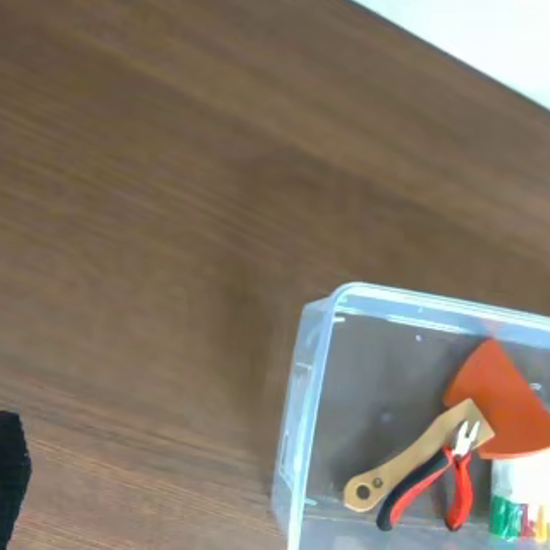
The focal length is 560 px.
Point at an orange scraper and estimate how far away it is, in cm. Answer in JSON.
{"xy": [490, 384], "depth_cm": 46.4}
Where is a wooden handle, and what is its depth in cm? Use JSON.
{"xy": [368, 487], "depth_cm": 42.9}
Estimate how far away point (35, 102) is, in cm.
41.8
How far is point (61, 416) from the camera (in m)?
0.395
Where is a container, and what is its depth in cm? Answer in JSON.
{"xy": [387, 337], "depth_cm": 46.9}
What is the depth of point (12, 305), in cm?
39.6
